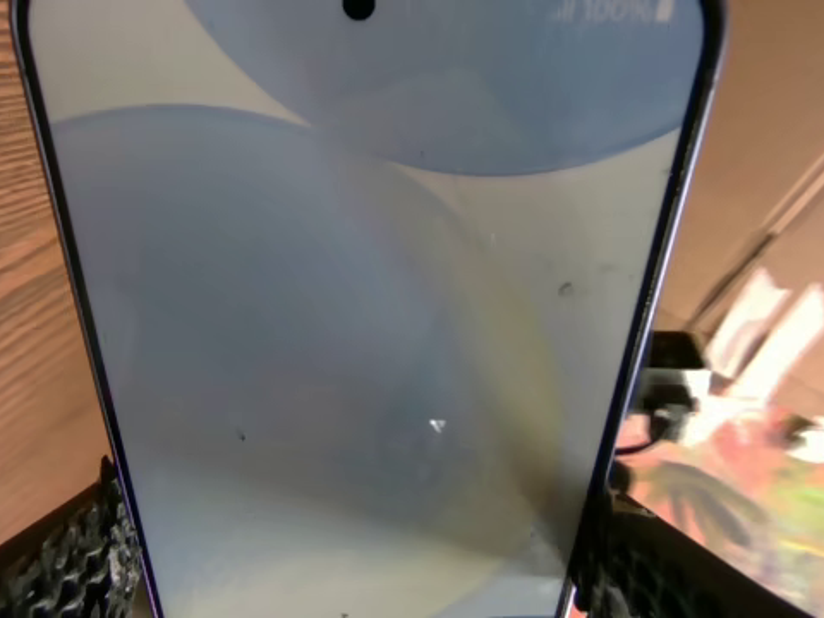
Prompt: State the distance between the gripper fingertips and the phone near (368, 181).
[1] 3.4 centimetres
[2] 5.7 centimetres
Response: 2

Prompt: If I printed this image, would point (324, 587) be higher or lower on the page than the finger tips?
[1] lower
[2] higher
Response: 1

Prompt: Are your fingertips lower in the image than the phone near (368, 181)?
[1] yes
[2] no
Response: 1

